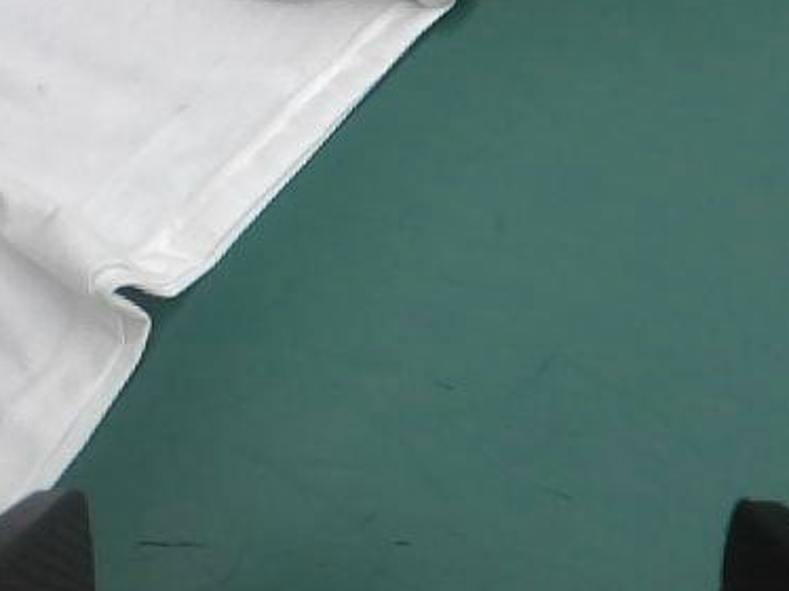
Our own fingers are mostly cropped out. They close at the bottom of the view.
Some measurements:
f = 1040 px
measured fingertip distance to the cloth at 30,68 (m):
0.319
